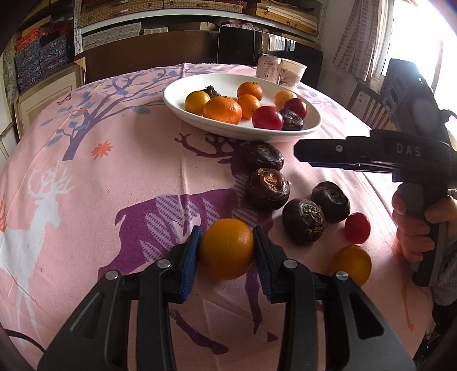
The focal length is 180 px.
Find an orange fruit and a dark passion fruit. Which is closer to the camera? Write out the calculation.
Orange fruit: pixel (221, 108), depth ≈ 18.4 cm
Dark passion fruit: pixel (267, 187), depth ≈ 14.6 cm
Comparison: 14.6 < 18.4
Answer: dark passion fruit
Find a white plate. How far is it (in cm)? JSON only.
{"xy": [226, 84], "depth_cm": 32.5}
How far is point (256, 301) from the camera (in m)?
0.102
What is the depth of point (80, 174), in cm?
15.1
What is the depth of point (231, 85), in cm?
32.8
